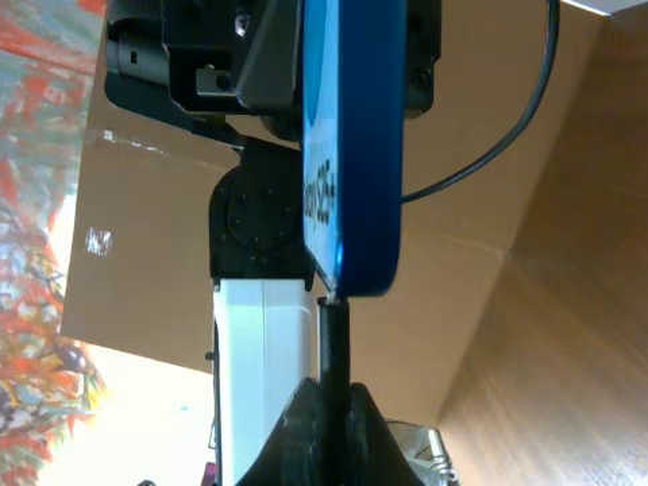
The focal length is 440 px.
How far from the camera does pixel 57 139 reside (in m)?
2.168

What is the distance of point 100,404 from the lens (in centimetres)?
251.0

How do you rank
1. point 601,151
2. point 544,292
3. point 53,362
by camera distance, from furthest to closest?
point 53,362 → point 544,292 → point 601,151

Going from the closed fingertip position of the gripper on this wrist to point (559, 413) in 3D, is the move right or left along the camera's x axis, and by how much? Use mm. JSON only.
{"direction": "right", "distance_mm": 302}

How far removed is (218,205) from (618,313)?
0.492m

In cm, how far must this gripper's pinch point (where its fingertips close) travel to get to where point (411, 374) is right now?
81.3

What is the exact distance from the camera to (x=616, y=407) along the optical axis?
18.54 inches

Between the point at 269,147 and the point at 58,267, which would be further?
the point at 58,267

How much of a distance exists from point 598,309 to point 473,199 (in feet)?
0.938

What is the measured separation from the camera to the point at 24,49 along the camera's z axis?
6.798 feet

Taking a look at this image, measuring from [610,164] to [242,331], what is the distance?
0.568 m

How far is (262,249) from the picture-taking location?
0.243 meters

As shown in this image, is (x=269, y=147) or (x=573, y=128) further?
(x=573, y=128)

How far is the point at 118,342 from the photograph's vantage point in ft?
2.715

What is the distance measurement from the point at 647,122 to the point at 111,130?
79.0 centimetres

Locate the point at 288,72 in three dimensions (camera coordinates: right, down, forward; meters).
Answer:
(-0.011, -0.054, 0.139)

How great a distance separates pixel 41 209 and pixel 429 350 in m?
2.196

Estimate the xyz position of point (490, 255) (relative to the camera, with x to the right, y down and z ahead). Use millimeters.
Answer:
(299, 23, 774)

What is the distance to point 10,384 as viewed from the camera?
2.484m

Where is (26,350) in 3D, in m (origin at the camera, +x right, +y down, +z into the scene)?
(-1.628, 0.588, 2.441)

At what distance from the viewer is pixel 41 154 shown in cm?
218.7

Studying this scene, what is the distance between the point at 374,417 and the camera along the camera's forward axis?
0.073 meters

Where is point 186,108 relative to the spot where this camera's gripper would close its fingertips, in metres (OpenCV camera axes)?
(-0.057, -0.088, 0.079)

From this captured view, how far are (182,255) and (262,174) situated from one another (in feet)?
1.921

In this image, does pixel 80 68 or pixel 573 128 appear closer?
pixel 573 128

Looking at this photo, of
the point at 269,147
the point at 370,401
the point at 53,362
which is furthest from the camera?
the point at 53,362

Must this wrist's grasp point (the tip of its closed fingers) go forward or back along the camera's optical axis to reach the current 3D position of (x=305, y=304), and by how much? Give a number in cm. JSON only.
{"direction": "forward", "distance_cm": 15.9}
